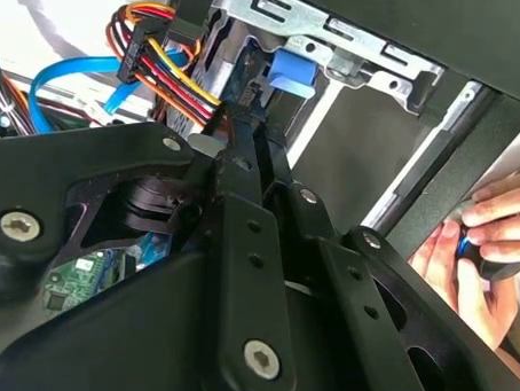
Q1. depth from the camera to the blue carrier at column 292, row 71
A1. I'd estimate 15.9 cm.

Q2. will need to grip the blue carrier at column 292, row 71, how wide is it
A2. Probably around 1.7 cm.

